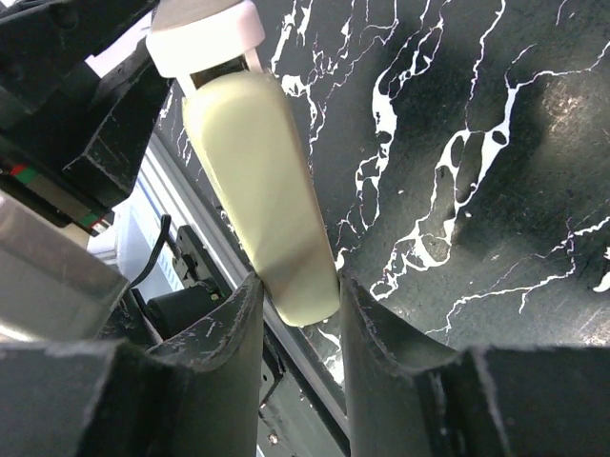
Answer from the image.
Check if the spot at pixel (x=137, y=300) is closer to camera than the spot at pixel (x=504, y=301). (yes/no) No
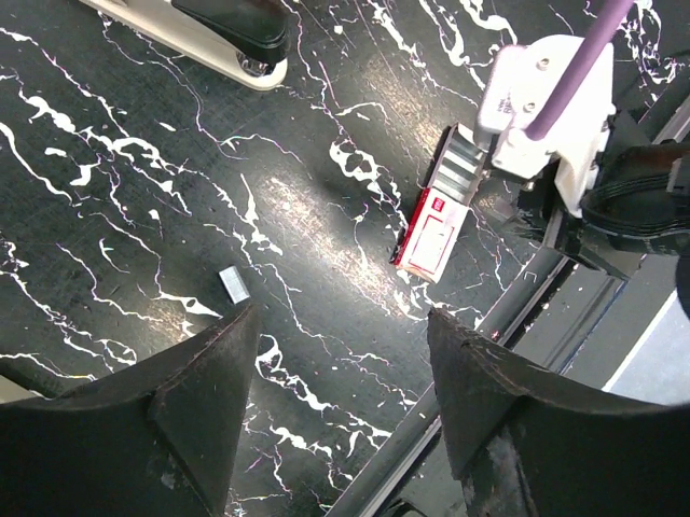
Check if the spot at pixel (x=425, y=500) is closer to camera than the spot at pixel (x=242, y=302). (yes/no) No
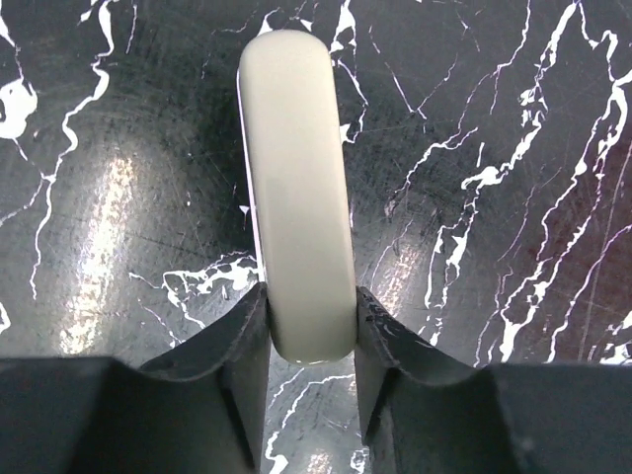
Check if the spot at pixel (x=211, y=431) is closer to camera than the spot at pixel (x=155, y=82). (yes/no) Yes
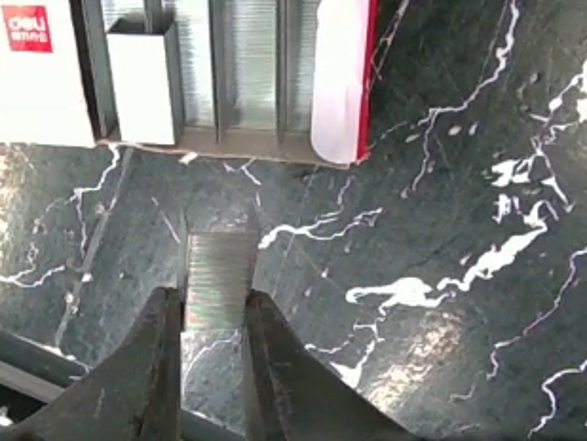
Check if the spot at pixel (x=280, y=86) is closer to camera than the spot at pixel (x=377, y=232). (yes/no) Yes
